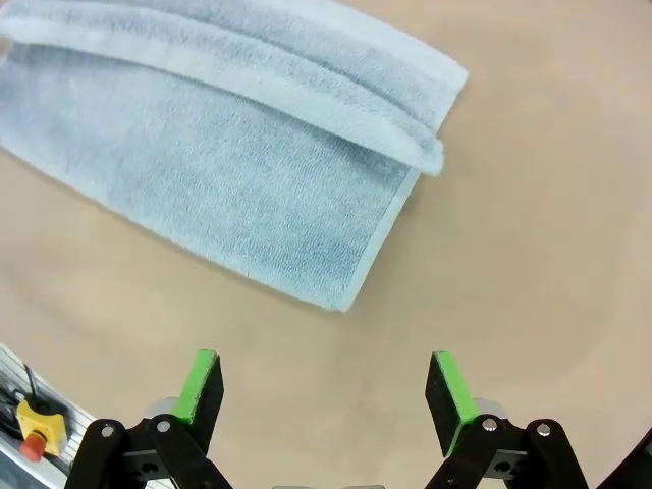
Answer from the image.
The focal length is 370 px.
- Compute the norm of the vector from point <577, 279> to the towel at <223, 154>. (Unit: mm) Tell me briefly.
- Point <577, 279> and the towel at <223, 154> sit about 262 millimetres from each other.
- Compute the norm of the vector from point <119, 437> to point <134, 180>. (Unit: mm) Tell me briefly.
- Point <119, 437> and point <134, 180> sit about 185 millimetres from each other.
- Compute the norm of the vector from point <343, 69> to point <478, 419>. (Unit: mm) Tell me briefly.
- Point <343, 69> and point <478, 419> sit about 193 millimetres from each other.
